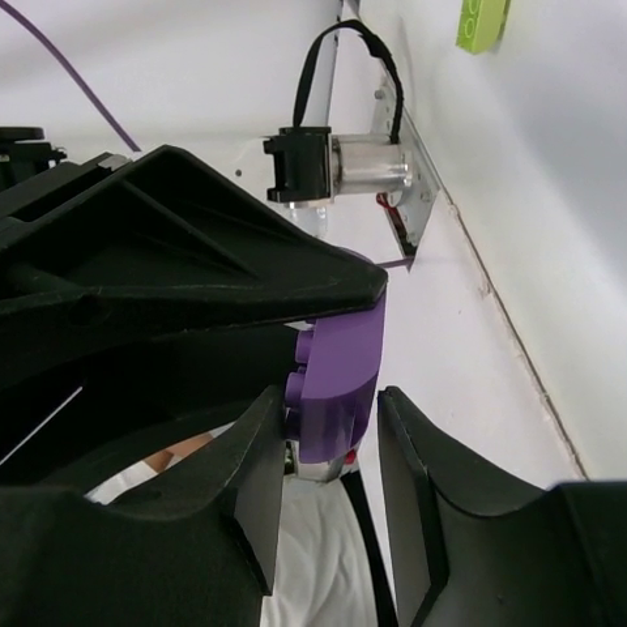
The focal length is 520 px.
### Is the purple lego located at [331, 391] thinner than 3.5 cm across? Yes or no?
Yes

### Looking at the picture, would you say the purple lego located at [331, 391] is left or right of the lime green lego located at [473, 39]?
left

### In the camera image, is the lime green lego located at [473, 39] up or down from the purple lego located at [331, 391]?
up

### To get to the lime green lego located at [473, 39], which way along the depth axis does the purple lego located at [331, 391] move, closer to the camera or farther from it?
farther

